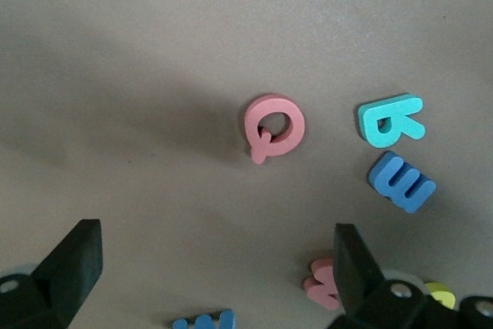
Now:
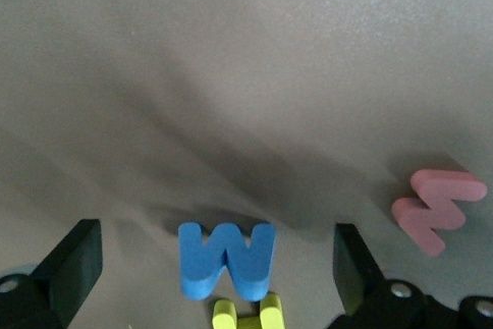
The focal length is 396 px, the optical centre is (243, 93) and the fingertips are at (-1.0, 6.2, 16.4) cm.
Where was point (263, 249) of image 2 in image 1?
[227, 328]
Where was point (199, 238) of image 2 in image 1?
out of view
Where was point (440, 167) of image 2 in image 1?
[328, 256]
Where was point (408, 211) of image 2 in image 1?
[313, 286]
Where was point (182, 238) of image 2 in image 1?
out of view
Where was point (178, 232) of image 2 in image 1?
[173, 327]
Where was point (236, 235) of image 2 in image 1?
[209, 323]
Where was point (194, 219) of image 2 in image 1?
[181, 316]
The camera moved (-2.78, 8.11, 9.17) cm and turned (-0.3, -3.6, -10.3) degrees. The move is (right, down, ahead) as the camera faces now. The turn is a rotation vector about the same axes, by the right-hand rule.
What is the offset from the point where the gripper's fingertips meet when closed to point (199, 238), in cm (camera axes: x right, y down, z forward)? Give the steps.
In image 1: out of view, so can't triangulate
Estimated depth ≈ 15.0 cm
Right of the camera = (x - centre x) · depth / focal length = (199 - 243) · 15.0 / 396 = -1.7 cm
Down from the camera = (y - centre y) · depth / focal length = (238 - 93) · 15.0 / 396 = 5.5 cm
Offset = (right, down, depth) - fingertips = (-1.7, 5.5, 15.0) - (-1.0, 6.2, 16.4) = (-0.7, -0.7, -1.4) cm
If I closed now, would that point be between the fingertips? yes
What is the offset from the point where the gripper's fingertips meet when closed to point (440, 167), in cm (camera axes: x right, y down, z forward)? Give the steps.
In image 1: (328, 256)
Lens distortion: small
Without the rotation = (328, 256) rotated by (0.3, 3.6, 10.3) degrees = (323, 271)
Parallax in x = 323 - 440 = -117 px
Pixels from centre = 323 - 243 = 80 px
Depth = (focal length · move right - pixels from centre · move ahead) / parallax = (396 · (-2.78) - 80 · 9.17) / (-117) = (-1100.88 - 733.6) / (-117) = -1834.48 / (-117) = 15.7 cm
Right of the camera = (x - centre x) · depth / focal length = (440 - 243) · 15.7 / 396 = 7.8 cm
Down from the camera = (y - centre y) · depth / focal length = (167 - 93) · 15.7 / 396 = 2.9 cm
Offset = (right, down, depth) - fingertips = (7.8, 2.9, 15.7) - (-1.0, 6.2, 16.4) = (8.8, -3.3, -0.7) cm
If I closed now, would that point be between the fingertips? no
